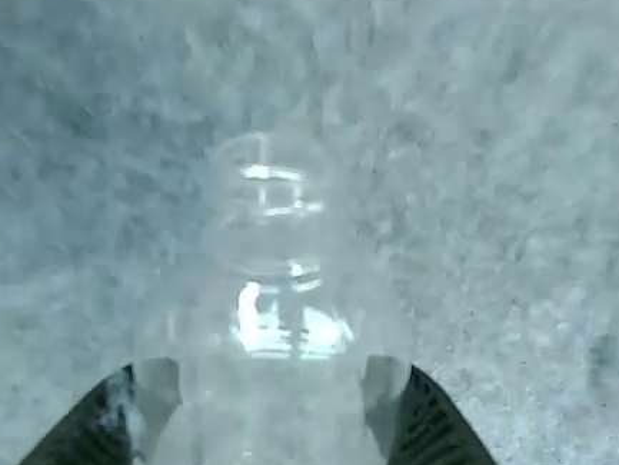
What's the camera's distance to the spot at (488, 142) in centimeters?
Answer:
17.4 centimetres
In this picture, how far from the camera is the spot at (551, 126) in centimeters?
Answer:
17.7 centimetres
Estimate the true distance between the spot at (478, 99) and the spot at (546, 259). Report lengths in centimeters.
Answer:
4.9 centimetres
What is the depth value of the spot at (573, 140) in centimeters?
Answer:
17.8 centimetres
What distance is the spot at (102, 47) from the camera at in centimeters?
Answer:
15.3 centimetres
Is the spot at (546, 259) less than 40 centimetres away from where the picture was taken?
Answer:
Yes
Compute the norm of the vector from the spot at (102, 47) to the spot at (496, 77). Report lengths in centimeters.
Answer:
10.0 centimetres
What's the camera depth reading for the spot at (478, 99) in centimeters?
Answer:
17.2 centimetres
